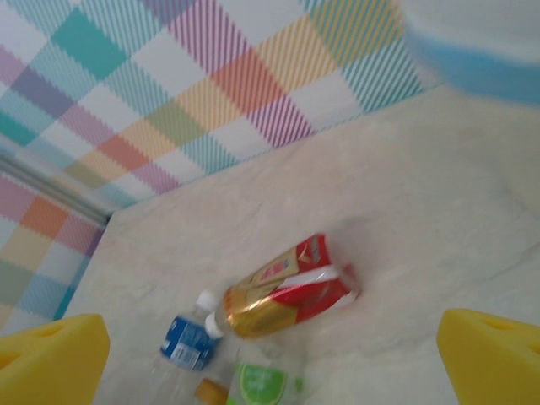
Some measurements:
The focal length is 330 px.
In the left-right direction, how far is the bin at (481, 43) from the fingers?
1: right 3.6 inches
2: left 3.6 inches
1: right 3.6 inches
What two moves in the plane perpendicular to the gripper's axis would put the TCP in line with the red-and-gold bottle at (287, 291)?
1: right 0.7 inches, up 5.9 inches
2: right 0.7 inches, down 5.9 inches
2: right 0.7 inches, down 5.9 inches
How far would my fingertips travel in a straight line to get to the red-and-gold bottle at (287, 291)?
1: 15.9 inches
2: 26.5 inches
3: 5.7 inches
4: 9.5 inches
4: 9.5 inches
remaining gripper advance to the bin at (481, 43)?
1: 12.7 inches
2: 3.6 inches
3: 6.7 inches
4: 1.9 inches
2: 3.6 inches
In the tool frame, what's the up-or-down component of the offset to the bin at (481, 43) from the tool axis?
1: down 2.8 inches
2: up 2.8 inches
2: up 2.8 inches
